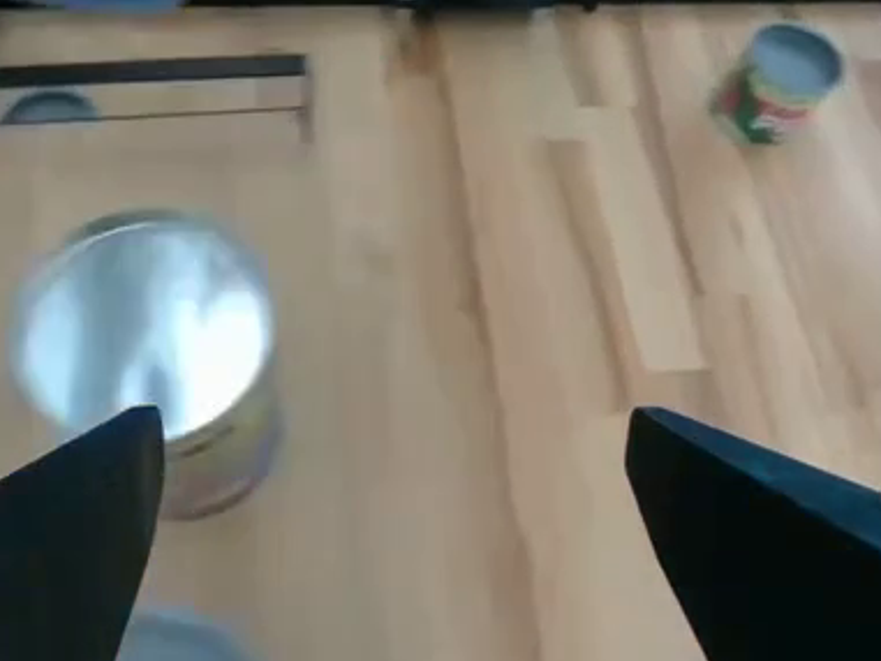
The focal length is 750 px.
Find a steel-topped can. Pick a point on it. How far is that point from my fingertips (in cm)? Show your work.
Where the fingertips would meet: at (409, 434), depth ≈ 10.9 cm
Steel-topped can: at (782, 79), depth ≈ 49.5 cm
Forward = object depth - fingertip depth = 49.5 - 10.9 = 38.6 cm
Right of the fingertips ≈ 28.6 cm
Down from the fingertips ≈ -16.9 cm
Distance = √(forward² + right² + down²) = √(38.6² + 28.6² + (-16.9)²) = 50.9 cm
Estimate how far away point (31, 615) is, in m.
0.07
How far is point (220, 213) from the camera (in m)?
0.32
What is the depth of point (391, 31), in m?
0.56
